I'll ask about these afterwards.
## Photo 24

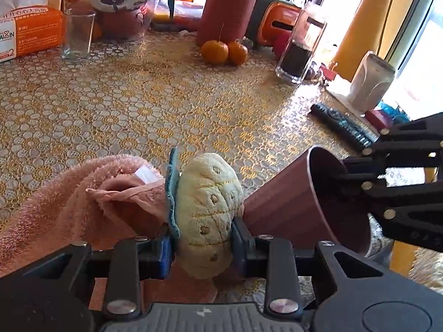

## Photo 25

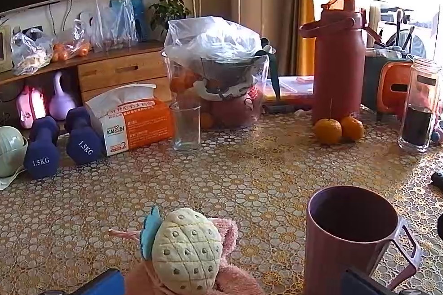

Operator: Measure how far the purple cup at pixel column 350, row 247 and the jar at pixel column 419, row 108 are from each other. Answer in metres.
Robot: 0.455 metres.
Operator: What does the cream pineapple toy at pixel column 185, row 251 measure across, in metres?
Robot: 0.073 metres.
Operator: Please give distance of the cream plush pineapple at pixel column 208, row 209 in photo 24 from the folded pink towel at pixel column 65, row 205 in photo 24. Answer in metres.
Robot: 0.117 metres.
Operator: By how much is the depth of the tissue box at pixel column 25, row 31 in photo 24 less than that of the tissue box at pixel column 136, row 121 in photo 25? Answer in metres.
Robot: 0.221 metres.
